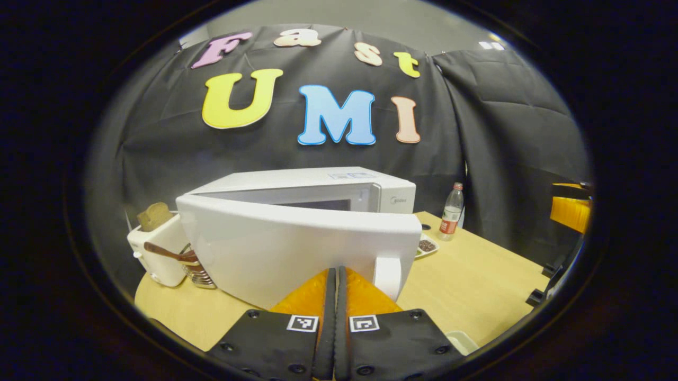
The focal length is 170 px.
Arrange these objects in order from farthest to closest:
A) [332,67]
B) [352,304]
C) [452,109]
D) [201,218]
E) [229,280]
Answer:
[452,109] > [332,67] > [229,280] > [201,218] > [352,304]

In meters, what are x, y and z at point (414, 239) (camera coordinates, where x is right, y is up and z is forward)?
(0.061, -0.042, 0.125)

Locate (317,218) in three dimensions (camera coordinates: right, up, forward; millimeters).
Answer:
(-19, -21, 136)

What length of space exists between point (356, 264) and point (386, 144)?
0.786 meters

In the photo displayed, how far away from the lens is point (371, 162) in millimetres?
795

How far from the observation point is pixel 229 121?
1.705ft

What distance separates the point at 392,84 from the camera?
0.753 meters

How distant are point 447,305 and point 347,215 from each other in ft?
1.196

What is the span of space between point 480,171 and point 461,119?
415 millimetres

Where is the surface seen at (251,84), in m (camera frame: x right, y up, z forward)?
(-0.388, 0.546, 0.509)

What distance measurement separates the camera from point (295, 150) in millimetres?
684

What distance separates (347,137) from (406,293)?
719 millimetres

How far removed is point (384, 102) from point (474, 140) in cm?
62.5

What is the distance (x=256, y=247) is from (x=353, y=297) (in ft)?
0.377

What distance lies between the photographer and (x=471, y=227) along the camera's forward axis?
78.4cm

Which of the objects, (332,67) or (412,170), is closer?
(332,67)

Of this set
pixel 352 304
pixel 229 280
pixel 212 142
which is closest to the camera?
pixel 352 304

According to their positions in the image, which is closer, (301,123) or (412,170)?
(301,123)

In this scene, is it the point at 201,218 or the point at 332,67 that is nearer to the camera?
the point at 201,218

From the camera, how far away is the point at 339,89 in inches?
26.22

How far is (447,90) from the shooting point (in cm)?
82.8

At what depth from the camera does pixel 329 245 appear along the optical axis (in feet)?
0.448

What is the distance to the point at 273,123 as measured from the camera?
60.9cm
